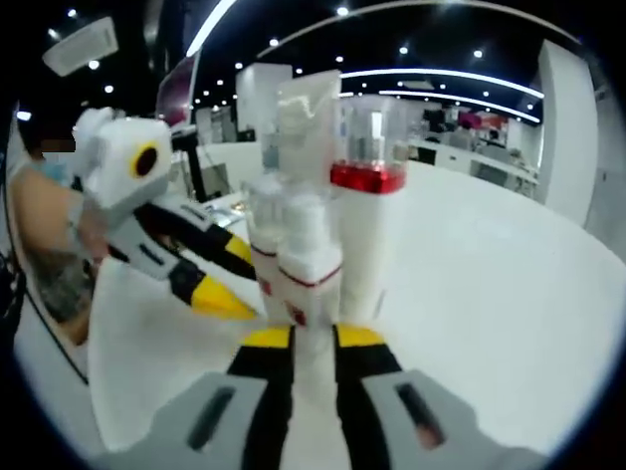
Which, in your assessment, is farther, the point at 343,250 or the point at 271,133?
the point at 271,133

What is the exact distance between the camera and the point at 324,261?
0.325 ft

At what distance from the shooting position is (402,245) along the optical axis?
0.267m

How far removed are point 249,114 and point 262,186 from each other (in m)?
4.191

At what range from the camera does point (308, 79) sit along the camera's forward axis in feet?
0.352

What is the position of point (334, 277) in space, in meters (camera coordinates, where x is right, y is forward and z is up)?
(0.012, 0.110, -0.023)

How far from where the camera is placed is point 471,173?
5.323ft

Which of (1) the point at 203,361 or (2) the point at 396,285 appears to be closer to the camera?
(1) the point at 203,361

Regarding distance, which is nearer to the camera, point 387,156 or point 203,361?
point 387,156

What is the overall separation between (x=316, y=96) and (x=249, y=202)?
0.256ft

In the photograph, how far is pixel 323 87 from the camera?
103mm

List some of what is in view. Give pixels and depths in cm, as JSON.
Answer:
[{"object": "red-banded bottle", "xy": [359, 234], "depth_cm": 11.0}]

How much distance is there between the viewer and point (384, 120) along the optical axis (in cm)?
8.2

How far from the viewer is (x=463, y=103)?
3362mm

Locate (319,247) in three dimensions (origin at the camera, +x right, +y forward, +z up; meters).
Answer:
(0.003, 0.097, -0.006)

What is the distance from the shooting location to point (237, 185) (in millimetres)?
1934

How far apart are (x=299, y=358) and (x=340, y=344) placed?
76 millimetres

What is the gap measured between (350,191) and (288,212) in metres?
0.034
